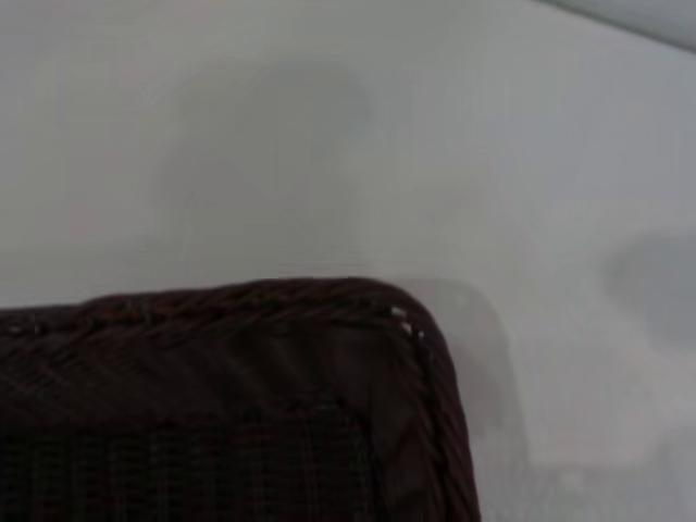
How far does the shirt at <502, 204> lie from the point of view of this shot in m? No shirt visible.
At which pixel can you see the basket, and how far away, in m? <273, 404>, 0.322 m
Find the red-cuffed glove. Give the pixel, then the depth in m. Not in the image.
